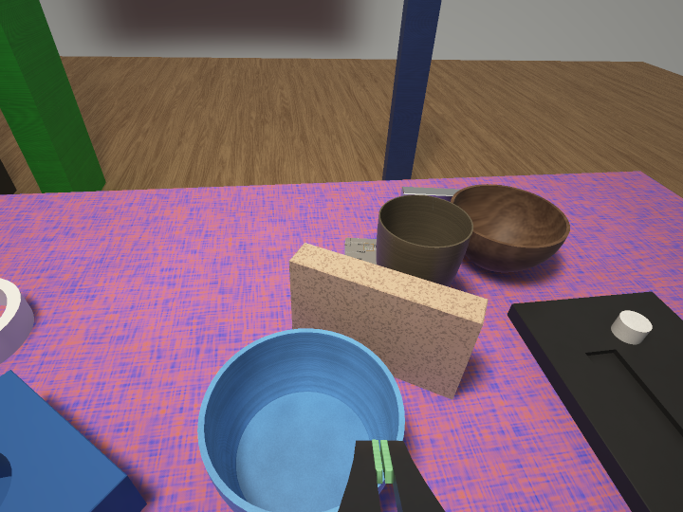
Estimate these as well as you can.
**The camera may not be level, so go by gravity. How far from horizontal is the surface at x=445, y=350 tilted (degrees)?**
around 90°

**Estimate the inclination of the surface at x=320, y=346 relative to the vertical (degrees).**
around 4°

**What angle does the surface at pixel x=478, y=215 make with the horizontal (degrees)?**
around 58°

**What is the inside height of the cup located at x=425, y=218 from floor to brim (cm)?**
around 9.4 cm

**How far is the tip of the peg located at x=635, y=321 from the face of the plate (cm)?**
around 1.5 cm

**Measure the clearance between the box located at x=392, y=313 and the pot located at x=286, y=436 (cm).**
around 2.4 cm

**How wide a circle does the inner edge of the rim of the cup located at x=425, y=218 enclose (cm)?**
around 6.8 cm

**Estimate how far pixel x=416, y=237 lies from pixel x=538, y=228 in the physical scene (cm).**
around 15.2 cm

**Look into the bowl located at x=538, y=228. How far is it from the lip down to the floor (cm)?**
around 5.4 cm

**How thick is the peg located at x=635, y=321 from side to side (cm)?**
around 2.3 cm

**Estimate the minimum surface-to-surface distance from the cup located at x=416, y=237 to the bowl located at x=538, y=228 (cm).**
around 3.6 cm

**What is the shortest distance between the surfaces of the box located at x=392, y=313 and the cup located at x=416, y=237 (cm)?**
around 1.6 cm

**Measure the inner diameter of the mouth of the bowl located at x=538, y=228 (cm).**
around 10.4 cm

